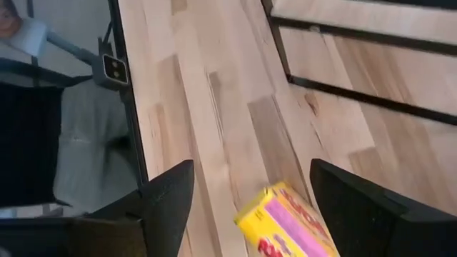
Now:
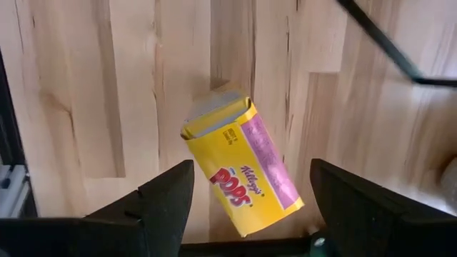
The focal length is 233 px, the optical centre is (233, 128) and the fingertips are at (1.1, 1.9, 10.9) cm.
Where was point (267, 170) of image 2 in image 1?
[292, 234]
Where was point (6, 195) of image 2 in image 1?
out of view
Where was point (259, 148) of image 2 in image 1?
[281, 220]
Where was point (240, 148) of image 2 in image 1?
[268, 222]
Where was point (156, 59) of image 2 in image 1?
[231, 179]
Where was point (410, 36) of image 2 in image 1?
[431, 95]
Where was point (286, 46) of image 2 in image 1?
[318, 141]
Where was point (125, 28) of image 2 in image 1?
[209, 165]
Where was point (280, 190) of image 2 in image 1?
[308, 248]
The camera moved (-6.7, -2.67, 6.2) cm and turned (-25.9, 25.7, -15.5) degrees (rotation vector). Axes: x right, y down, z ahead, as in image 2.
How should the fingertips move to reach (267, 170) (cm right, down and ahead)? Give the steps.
Match in image 1: (292, 234)
Lens distortion: small
Corrected for the turn = (292, 234) rotated by (25.9, -25.7, 15.5) degrees = (170, 119)
Disparity in x = 170 - 267 = -97 px
Pixels from centre = 170 - 233 = -63 px
Depth = (focal length * move right - pixels from centre * move ahead) / disparity = (233 * (-6.7) - (-63) * 6.2) / (-97) = (-1561.1 - (-390.6)) / (-97) = -1170.5 / (-97) = 12.1 cm
Right of the camera = (x - centre x) * depth / focal length = (267 - 233) * 12.1 / 233 = 1.8 cm
Down from the camera = (y - centre y) * depth / focal length = (170 - 128) * 12.1 / 233 = 2.2 cm
From the fingertips = (right, down, depth) - fingertips = (1.8, 2.2, 12.1) - (1.1, 1.9, 10.9) = (0.7, 0.3, 1.2) cm
Between the fingers? maybe
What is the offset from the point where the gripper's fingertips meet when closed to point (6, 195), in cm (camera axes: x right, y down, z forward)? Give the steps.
Match in image 1: out of view, so can't triangulate
Depth by eye ≈ 22.7 cm
Right of the camera ≈ -22.5 cm
Down from the camera ≈ 6.7 cm
From the fingertips = (right, down, depth) - fingertips = (-22.5, 6.7, 22.7) - (1.1, 1.9, 10.9) = (-23.6, 4.8, 11.8) cm
Between the fingers? no
